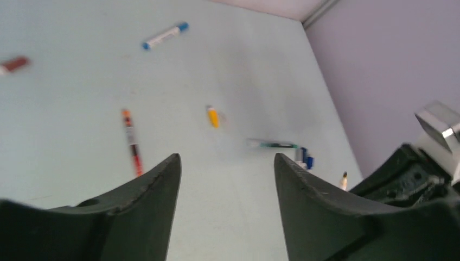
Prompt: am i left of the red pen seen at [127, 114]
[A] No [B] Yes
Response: [A]

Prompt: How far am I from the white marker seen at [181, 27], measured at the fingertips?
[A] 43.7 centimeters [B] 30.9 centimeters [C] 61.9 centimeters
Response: [A]

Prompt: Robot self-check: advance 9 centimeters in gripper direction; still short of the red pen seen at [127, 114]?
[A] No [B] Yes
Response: [B]

